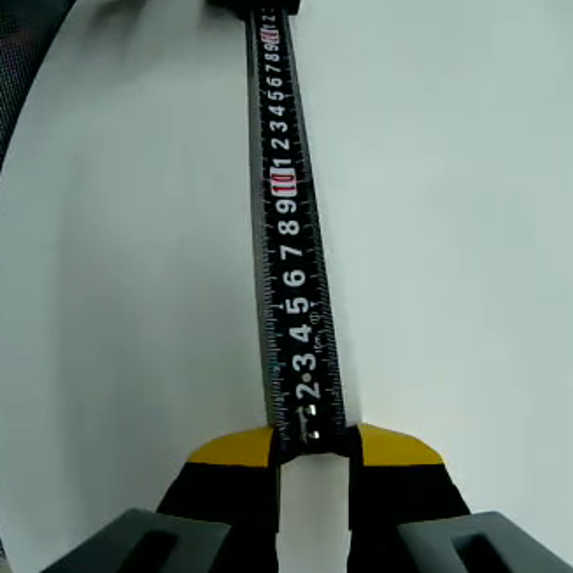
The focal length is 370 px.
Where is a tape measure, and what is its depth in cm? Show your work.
Pixel: (295, 302)
Edges: (254, 236), (317, 228)
Span in pixels = sqrt((317 - 254)^2 + (236 - 228)^2) = 64 px
True span: about 2.2 cm
Distance from the camera = focal length * true span / span in pixels = 370 * 2.2 / 64 = 12.7 cm
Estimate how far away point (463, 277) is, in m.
0.144
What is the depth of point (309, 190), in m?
0.136
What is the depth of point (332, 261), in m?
0.147
